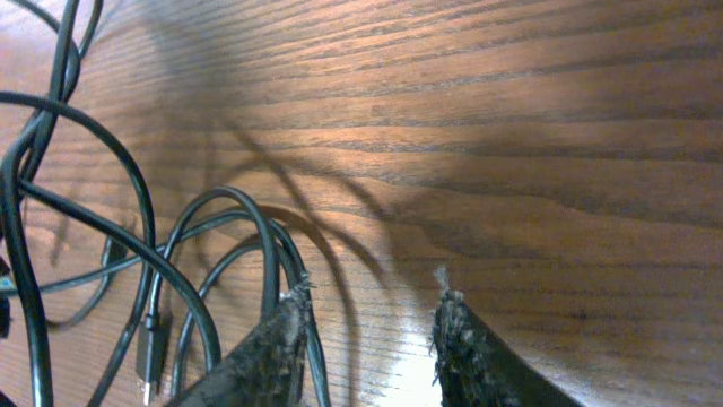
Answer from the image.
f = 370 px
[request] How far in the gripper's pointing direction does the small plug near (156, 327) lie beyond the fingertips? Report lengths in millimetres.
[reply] approximately 71 mm
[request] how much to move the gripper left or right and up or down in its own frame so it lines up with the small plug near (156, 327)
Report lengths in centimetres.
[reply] left: 10.4 cm, down: 6.6 cm
